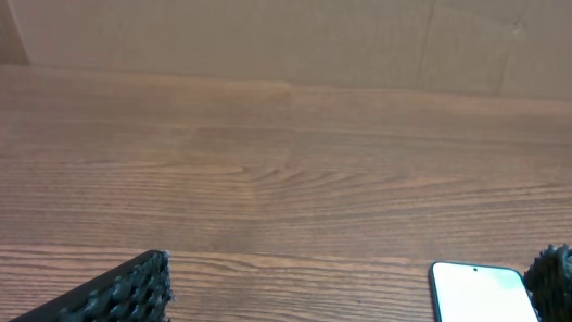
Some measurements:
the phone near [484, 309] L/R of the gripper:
right
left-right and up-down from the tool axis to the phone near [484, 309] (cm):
right by 11, down by 15
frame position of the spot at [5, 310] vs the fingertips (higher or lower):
lower
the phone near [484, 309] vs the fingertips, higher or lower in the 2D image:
lower
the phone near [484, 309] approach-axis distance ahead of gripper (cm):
11
